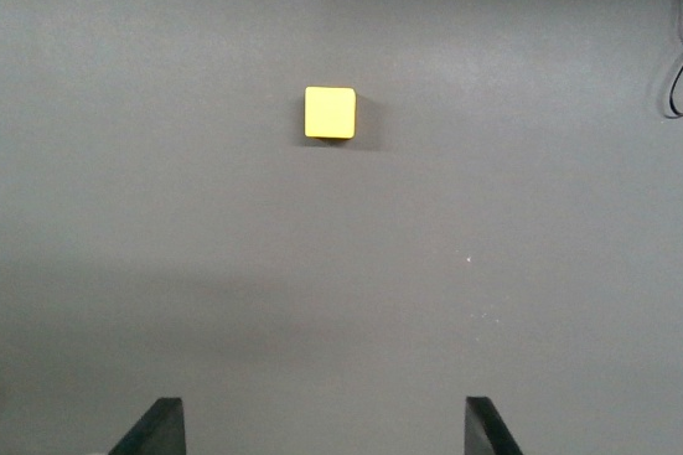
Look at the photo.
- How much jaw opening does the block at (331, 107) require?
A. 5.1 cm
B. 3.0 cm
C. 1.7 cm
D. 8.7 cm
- A
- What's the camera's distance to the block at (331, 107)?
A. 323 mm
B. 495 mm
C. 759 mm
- B
